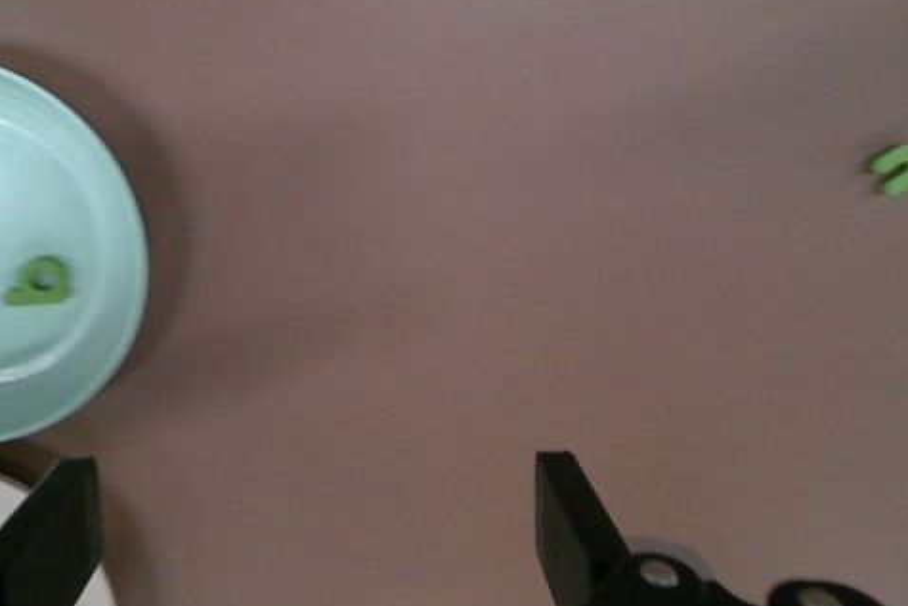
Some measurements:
**Find the offset of the loose green letter located at x=899, y=167 from the fingertip point, expressed in the gripper frame.**
right by 0.301 meters, then up by 0.047 meters, then forward by 0.238 meters

